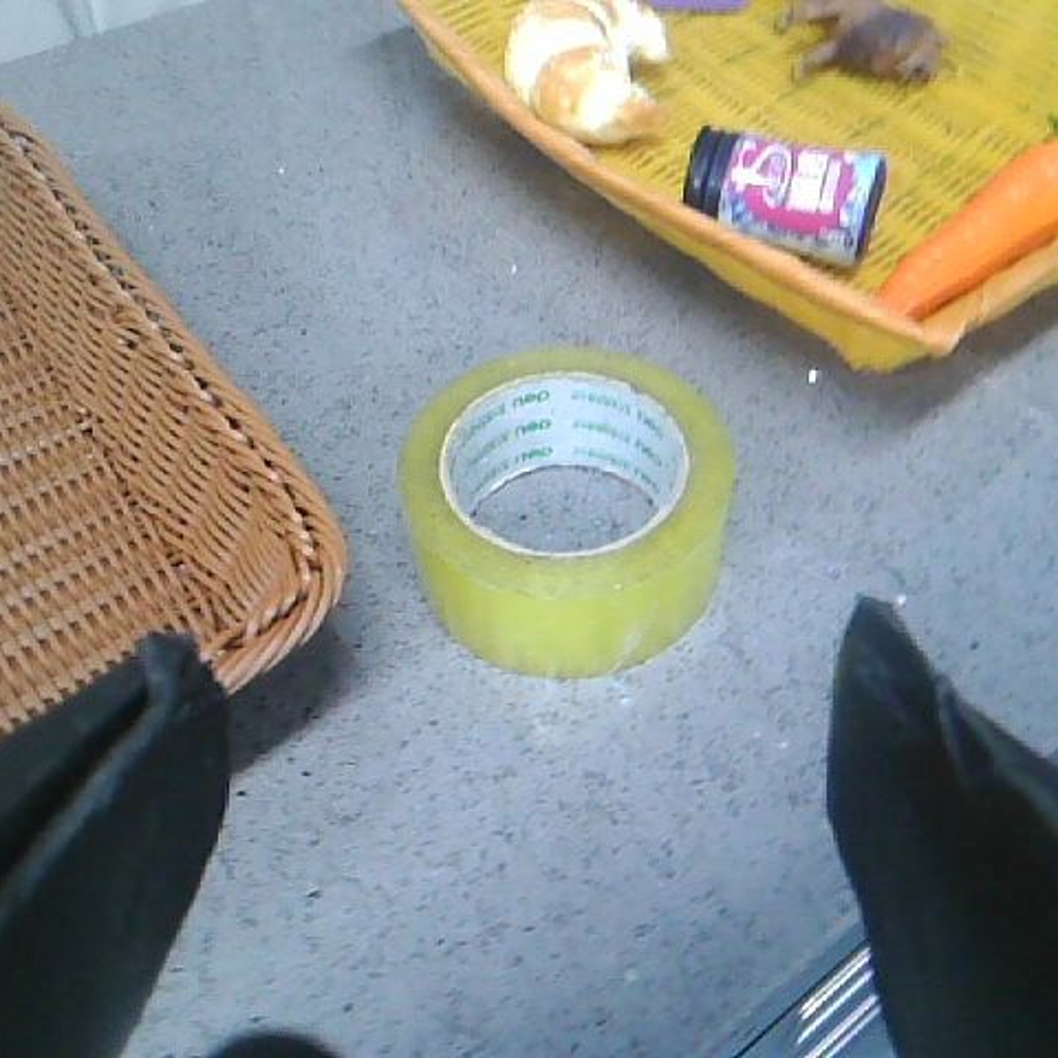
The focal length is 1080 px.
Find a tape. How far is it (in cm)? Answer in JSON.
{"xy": [594, 611], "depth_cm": 32.6}
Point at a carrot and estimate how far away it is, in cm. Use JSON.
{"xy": [1050, 186], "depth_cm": 44.9}
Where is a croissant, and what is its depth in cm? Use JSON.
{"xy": [569, 54], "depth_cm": 51.1}
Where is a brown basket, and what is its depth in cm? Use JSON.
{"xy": [71, 490], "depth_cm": 39.6}
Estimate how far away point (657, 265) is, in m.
0.492
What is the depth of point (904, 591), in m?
0.374
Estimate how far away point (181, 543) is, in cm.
37.2
